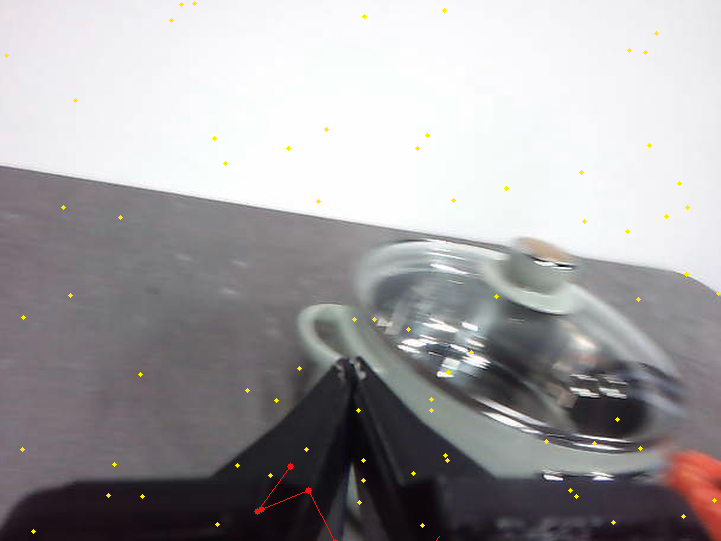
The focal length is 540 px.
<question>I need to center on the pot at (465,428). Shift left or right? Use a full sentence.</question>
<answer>Relative to the end effector, the pot at (465,428) falls on the right.</answer>
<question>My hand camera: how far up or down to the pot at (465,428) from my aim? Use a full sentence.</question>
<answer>Aligning the fingers with the pot at (465,428), as seen in the wrist camera, takes a vertical move of 112 mm down.</answer>
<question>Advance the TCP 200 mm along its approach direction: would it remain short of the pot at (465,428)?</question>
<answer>No</answer>
